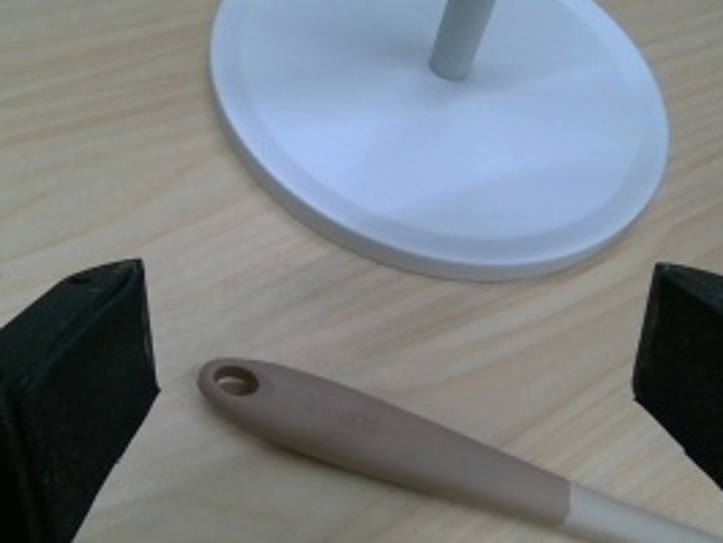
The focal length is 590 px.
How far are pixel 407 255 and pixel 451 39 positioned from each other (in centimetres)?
10.0

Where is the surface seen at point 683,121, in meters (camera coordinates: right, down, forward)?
(0.160, -0.075, 0.299)

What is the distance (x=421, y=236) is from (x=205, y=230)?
8.0cm

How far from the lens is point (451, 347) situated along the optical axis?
0.697ft

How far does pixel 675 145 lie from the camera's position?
28.8 centimetres

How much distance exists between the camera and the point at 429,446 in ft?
0.586

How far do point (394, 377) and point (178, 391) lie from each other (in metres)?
0.071

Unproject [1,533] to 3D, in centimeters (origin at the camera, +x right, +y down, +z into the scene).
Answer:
(-4.3, 3.1, 6.8)

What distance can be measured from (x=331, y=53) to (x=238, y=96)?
49 millimetres

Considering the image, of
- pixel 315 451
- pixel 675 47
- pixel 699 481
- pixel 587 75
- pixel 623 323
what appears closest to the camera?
pixel 315 451

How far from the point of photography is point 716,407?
0.085 metres

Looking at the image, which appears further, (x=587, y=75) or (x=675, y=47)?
(x=675, y=47)

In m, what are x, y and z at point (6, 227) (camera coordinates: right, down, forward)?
(-0.124, -0.015, 0.205)

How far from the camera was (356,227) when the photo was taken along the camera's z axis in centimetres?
21.9

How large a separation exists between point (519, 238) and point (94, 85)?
7.19 inches

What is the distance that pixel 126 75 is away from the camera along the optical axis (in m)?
0.250

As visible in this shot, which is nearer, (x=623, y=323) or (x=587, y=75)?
(x=623, y=323)

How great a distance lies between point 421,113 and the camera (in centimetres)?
25.4

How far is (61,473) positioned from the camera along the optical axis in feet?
0.233

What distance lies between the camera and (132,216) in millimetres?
216

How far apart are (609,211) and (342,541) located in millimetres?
166

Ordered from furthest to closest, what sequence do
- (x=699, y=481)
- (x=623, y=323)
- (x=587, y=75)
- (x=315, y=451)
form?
1. (x=587, y=75)
2. (x=623, y=323)
3. (x=699, y=481)
4. (x=315, y=451)

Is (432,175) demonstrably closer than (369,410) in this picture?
No
